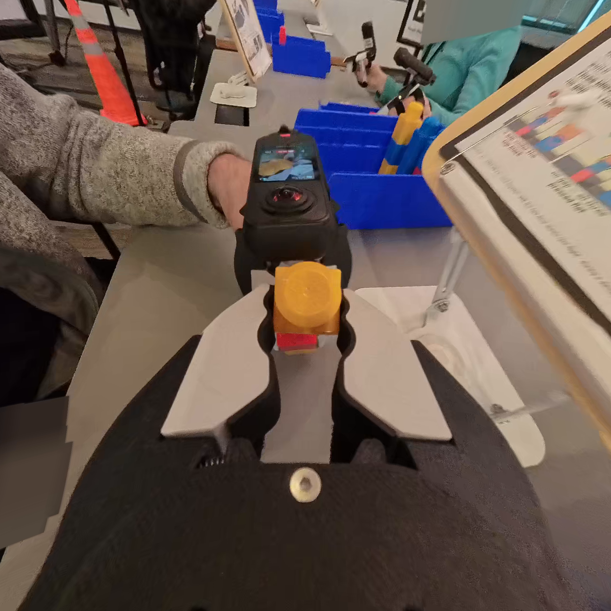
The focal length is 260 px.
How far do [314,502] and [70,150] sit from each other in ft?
1.348

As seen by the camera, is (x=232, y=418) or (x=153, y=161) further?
(x=153, y=161)

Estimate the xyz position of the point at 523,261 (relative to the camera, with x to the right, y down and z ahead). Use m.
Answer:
(0.124, -0.025, 0.146)

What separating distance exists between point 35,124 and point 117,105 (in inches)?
98.03

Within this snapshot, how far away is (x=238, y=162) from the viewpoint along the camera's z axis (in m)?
0.253

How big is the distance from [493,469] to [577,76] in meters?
0.290

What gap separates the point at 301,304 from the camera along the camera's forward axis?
0.331ft

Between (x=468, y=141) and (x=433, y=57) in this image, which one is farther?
(x=433, y=57)

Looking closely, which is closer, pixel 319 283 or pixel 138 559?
pixel 138 559

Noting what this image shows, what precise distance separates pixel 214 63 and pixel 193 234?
4.542ft

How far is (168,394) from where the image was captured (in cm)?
7.2

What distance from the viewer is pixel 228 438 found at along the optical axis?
0.212ft

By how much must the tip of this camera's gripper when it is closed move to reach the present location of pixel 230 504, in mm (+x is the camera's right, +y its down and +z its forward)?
(-14, 44, -98)

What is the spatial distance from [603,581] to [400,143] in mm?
586

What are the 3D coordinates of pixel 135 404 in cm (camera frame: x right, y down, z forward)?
(-4.6, 2.7, 6.9)

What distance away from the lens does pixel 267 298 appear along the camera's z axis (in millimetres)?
118

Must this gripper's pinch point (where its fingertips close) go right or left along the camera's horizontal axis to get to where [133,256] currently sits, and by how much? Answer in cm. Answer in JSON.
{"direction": "left", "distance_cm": 22.6}

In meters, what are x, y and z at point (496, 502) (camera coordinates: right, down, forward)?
(0.039, 0.040, 0.052)

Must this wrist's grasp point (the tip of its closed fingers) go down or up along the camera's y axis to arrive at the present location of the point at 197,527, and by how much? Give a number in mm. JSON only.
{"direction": "down", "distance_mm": 46}

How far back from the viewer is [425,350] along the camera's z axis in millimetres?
89

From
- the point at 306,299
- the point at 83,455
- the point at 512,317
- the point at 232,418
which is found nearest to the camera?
the point at 232,418

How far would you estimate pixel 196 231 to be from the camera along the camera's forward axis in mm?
380

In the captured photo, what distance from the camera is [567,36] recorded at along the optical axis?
150.09 inches

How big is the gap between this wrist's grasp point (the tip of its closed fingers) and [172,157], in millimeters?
250

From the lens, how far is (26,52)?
2.664 m

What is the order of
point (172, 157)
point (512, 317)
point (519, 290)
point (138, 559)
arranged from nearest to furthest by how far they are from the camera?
point (138, 559), point (519, 290), point (172, 157), point (512, 317)

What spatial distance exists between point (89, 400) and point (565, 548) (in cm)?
43.5
